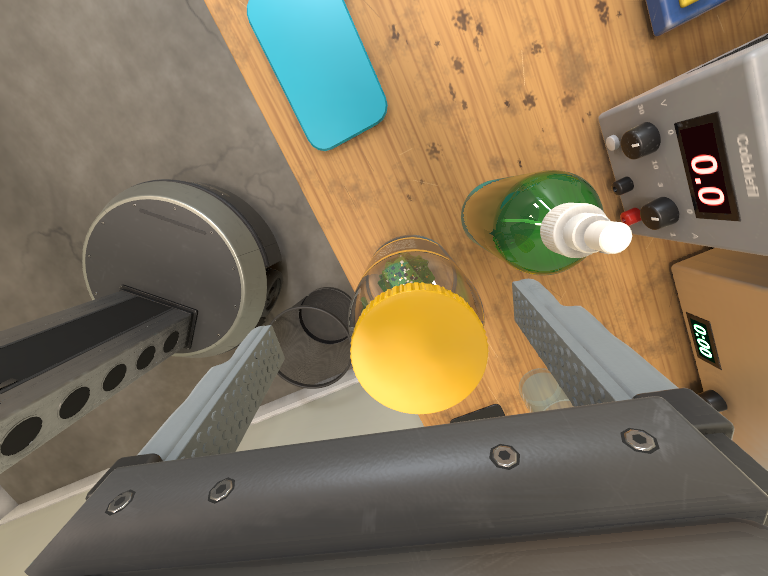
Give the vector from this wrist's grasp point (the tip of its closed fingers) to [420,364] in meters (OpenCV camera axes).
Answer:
(0.019, 0.030, 0.044)

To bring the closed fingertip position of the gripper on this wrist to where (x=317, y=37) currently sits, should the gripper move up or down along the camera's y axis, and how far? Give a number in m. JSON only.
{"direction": "up", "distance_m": 0.264}

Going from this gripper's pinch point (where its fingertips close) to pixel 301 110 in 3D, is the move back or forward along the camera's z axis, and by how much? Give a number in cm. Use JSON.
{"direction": "forward", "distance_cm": 18.9}

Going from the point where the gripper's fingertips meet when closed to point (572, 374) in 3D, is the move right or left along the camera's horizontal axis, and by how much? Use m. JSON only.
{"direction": "right", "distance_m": 0.052}

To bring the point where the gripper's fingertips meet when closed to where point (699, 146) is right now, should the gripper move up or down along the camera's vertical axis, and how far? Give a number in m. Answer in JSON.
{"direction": "up", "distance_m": 0.116}

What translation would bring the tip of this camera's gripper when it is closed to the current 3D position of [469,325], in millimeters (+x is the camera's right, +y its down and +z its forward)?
(46, 6, 36)

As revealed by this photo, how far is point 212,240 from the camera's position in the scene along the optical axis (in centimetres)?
89.8

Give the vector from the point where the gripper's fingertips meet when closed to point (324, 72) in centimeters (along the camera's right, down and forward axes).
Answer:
(-6.4, -23.5, 17.8)

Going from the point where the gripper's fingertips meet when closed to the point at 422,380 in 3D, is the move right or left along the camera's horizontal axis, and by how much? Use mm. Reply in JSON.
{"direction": "right", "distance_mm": 20}

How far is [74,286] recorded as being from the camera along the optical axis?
4.058 ft

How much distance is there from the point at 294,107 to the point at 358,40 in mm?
90

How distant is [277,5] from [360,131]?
138 millimetres

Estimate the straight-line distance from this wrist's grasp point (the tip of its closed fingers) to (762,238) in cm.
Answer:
26.1

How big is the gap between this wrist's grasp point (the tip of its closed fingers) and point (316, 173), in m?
0.266

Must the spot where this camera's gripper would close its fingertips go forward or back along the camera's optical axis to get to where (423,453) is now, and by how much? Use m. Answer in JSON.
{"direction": "back", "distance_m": 0.095}

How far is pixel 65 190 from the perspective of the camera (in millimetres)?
1139

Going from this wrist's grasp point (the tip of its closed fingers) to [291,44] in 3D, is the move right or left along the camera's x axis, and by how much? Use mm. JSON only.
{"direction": "left", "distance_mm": 96}

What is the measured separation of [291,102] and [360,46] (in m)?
0.088

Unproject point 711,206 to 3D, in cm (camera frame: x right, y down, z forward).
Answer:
(24.3, -6.0, 24.1)

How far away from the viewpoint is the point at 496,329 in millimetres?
400
